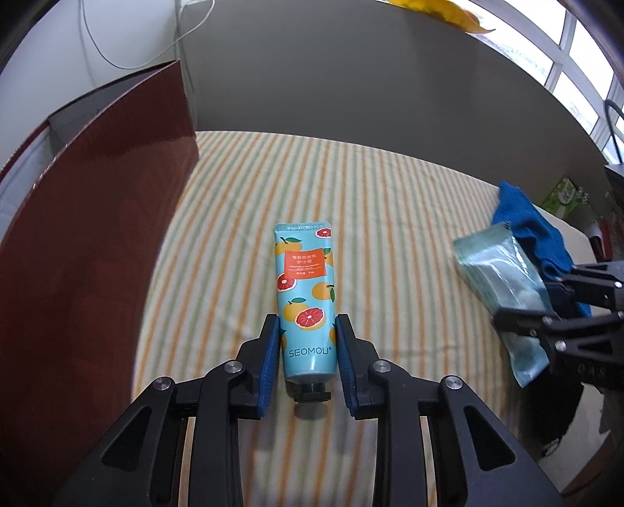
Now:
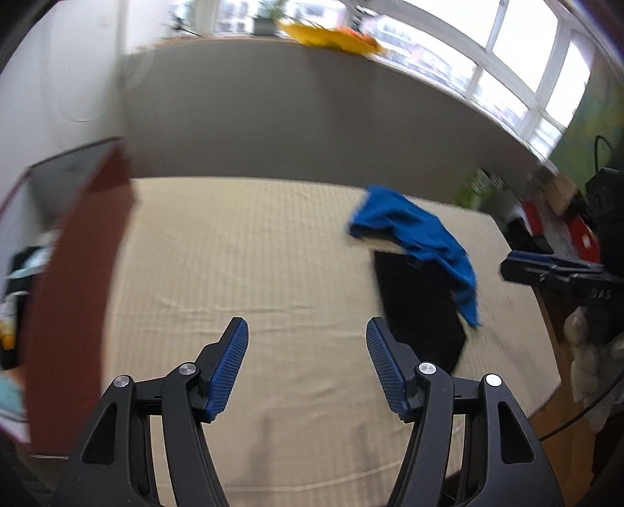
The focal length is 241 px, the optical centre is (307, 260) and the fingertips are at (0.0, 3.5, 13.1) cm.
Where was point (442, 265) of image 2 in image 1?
[570, 293]
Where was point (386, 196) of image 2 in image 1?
[520, 198]
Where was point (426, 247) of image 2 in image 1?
[561, 271]
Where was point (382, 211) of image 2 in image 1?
[524, 218]
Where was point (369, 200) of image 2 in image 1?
[503, 198]
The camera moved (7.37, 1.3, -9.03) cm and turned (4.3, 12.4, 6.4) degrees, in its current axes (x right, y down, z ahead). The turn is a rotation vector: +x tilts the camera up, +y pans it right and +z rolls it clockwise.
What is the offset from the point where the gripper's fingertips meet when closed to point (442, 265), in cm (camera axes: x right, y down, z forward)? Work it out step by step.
In image 1: (570, 293)
Lens distortion: too large to triangulate
Estimated depth: about 27.1 cm
Right of the camera: about 17.1 cm
Down from the camera: about 0.7 cm
Offset = (right, down, depth) - fingertips = (17.1, 0.7, 27.1) - (0.0, 3.5, 13.1) = (17.1, -2.8, 14.0) cm
Is that point where the fingertips would close? no
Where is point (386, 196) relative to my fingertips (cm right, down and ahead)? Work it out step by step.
In image 1: (520, 198)
Lens distortion: too large to triangulate
Estimated depth: about 33.4 cm
Right of the camera: about 11.6 cm
Down from the camera: about -9.5 cm
Offset = (right, down, depth) - fingertips = (11.6, -9.5, 33.4) - (0.0, 3.5, 13.1) = (11.6, -13.0, 20.3) cm
Is that point where the fingertips would close? no
